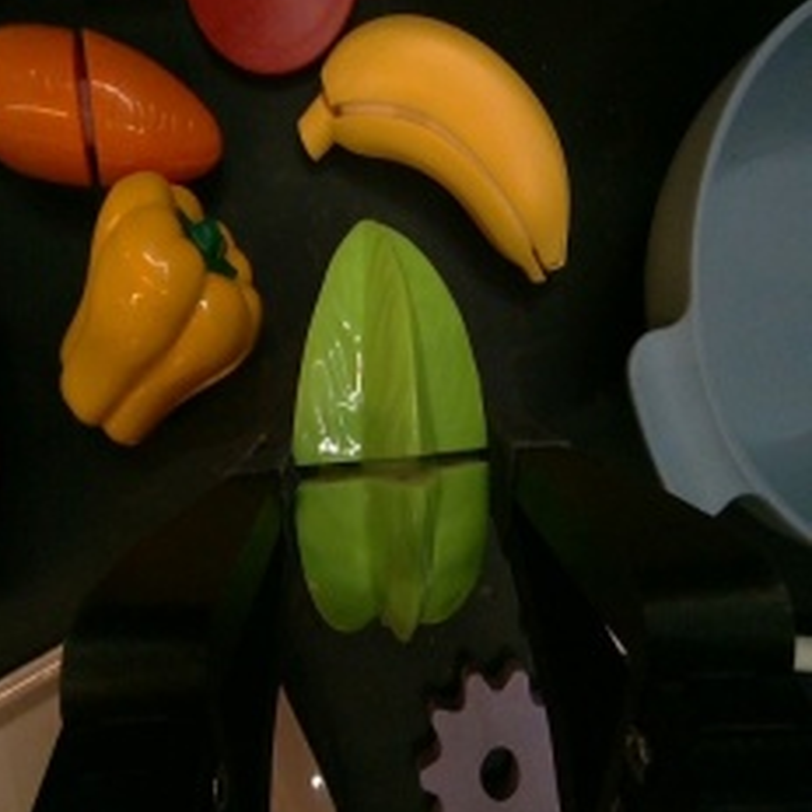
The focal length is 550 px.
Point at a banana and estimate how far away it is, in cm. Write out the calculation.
Pixel: (460, 124)
Edges: (326, 60), (567, 194)
Size in the image = sqrt((567 - 326)^2 + (194 - 60)^2) = 276 px
Actual size ≈ 8.3 cm
Distance from the camera = focal length * actual size / size in the image = 550 * 8.3 / 276 = 16.5 cm
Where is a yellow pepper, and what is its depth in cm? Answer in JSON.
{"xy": [155, 299], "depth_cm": 14.4}
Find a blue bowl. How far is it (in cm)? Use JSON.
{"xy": [740, 281], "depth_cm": 19.5}
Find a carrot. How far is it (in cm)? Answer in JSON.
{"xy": [71, 99], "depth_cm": 16.0}
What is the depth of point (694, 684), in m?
0.072
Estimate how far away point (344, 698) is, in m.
0.187
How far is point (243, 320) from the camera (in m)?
0.158
